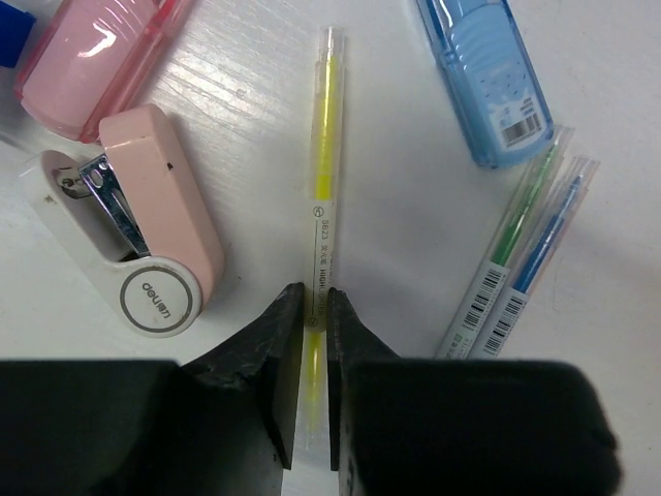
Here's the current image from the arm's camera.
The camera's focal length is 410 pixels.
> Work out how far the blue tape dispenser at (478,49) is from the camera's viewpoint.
The camera is 12.2 cm from the blue tape dispenser at (478,49).
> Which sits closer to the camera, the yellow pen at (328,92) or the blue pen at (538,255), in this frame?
The yellow pen is closer to the camera.
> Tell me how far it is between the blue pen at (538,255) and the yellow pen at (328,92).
Estimated: 9.8 cm.
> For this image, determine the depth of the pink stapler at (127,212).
Maybe 11.9 cm.
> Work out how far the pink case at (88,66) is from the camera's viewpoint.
Estimated at 11.4 cm.
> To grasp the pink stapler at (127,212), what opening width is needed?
It measures about 4.0 cm.
